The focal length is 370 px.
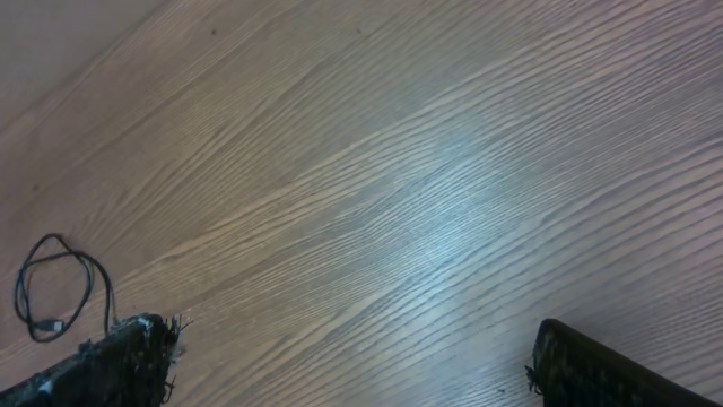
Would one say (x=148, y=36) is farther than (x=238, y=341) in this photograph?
Yes

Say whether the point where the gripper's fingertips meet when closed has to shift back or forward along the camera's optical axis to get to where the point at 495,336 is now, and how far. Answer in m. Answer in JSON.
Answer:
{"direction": "forward", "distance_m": 0.254}

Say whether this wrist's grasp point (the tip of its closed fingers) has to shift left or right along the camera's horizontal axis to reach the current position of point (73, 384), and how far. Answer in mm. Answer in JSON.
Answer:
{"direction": "left", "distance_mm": 48}

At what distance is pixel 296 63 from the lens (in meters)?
0.470

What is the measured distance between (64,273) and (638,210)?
0.737m

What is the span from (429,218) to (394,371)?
0.527ft

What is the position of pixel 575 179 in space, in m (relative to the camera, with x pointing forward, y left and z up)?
(0.346, -0.206, 0.022)

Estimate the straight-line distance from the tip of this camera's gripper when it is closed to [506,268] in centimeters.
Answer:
29.8

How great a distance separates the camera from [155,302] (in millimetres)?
485

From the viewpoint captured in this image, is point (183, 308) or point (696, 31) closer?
point (696, 31)

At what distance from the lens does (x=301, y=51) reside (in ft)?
1.542

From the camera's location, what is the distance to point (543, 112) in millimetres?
364

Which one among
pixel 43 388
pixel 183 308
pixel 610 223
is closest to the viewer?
pixel 43 388

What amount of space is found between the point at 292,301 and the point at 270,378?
9.0 centimetres

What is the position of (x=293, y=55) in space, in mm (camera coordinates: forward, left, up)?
(473, 84, 189)

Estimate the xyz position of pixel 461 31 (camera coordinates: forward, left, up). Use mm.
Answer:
(404, -114, 189)

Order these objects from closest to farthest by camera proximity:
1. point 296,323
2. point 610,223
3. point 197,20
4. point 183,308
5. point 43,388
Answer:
point 43,388
point 610,223
point 296,323
point 183,308
point 197,20

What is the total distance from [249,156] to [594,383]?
1.483 feet

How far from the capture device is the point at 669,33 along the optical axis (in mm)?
339

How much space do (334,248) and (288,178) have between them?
0.347 feet

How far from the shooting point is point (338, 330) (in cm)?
39.9

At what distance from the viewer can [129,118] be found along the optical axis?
555 millimetres

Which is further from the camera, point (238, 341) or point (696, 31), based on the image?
point (238, 341)

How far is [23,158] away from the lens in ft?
2.054

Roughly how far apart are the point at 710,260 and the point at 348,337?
13.08 inches

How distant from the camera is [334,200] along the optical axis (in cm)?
42.3

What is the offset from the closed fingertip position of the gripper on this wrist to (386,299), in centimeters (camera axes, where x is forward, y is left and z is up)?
(29.3, -3.0, -6.8)
